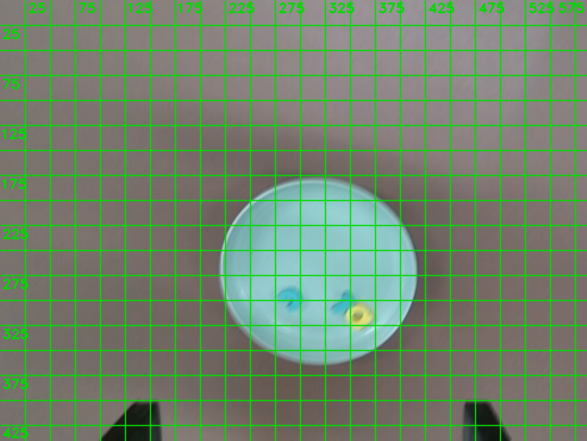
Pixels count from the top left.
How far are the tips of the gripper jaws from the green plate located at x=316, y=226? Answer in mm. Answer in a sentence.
The separation between the fingertips and the green plate located at x=316, y=226 measures 367 mm.

